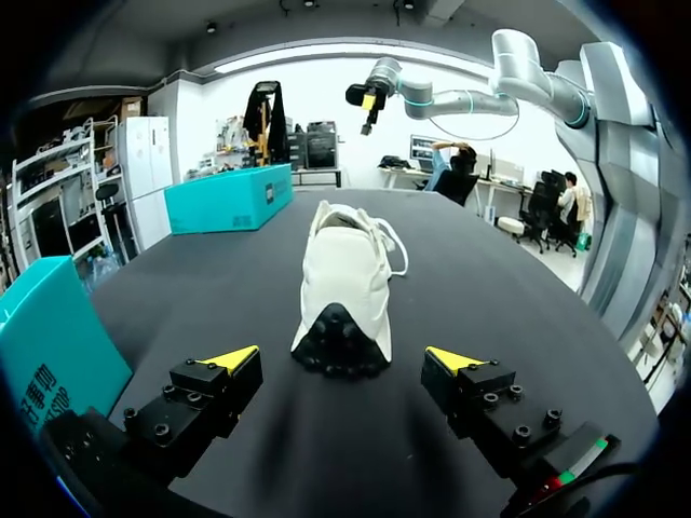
Comparing the spot at pixel (x=344, y=113) with the spot at pixel (x=281, y=368), the object at greater depth is the spot at pixel (x=344, y=113).
When the spot at pixel (x=308, y=71) and the spot at pixel (x=474, y=176) are compared by distance to the camera, the closer is the spot at pixel (x=474, y=176).
The spot at pixel (x=219, y=109) has a depth from the camera of 2.64 m.
The picture puts the spot at pixel (x=273, y=411) at a depth of 0.15 m.
The depth of the spot at pixel (x=187, y=330) is 0.22 m.
The 3D distance between the spot at pixel (x=281, y=368) and the spot at pixel (x=474, y=176) comes to 2.28 m.
